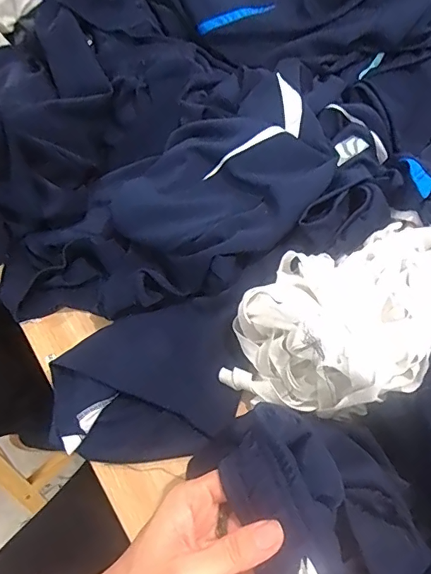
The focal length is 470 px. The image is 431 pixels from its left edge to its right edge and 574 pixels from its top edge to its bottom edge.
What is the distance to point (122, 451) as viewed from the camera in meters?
0.502

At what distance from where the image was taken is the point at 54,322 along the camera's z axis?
0.587 metres

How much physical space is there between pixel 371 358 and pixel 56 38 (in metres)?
0.591

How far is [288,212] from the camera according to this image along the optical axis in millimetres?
500

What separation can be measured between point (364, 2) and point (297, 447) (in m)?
0.611

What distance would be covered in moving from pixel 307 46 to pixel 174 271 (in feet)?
1.153

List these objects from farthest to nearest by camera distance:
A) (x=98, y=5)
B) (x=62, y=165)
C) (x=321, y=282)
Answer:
1. (x=98, y=5)
2. (x=62, y=165)
3. (x=321, y=282)

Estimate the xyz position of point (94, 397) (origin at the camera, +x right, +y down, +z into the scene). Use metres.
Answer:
(-0.130, 0.120, 0.513)

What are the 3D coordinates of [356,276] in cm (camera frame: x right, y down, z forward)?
(13.3, -1.0, 43.7)

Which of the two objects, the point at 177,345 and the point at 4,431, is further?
the point at 4,431

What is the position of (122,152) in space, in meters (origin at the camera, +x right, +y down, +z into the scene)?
(-0.129, -0.188, 0.667)

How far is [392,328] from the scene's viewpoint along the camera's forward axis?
41.1cm

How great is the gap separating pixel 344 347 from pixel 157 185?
29.5 centimetres

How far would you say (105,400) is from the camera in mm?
512

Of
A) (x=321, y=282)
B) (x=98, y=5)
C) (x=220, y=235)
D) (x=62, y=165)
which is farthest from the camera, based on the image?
(x=98, y=5)

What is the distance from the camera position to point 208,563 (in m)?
0.246

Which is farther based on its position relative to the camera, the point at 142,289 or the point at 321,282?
the point at 142,289

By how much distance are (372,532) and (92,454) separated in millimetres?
291

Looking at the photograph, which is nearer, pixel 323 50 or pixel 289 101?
pixel 289 101

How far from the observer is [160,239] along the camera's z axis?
533 millimetres

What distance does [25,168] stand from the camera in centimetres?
59.1

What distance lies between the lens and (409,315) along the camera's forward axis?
41.7 centimetres

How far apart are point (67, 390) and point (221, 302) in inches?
7.67
